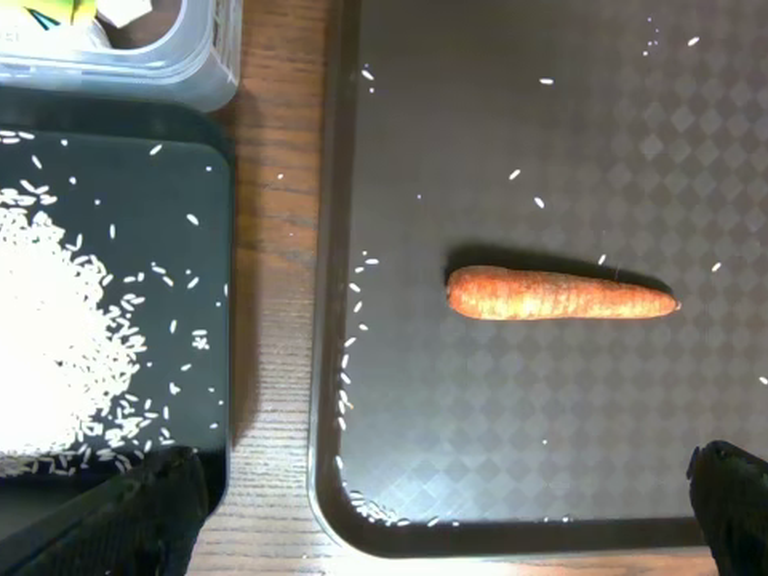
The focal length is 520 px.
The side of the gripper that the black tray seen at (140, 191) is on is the left.
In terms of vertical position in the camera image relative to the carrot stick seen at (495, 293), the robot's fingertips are further down.
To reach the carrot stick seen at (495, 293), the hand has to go right.
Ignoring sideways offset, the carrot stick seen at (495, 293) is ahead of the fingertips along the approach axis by 16.3 centimeters.
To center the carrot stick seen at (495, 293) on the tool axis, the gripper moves 2.6 centimeters right and 4.5 centimeters down.
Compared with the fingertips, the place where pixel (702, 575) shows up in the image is lower.
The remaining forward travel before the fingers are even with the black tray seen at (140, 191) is 17.1 centimeters.
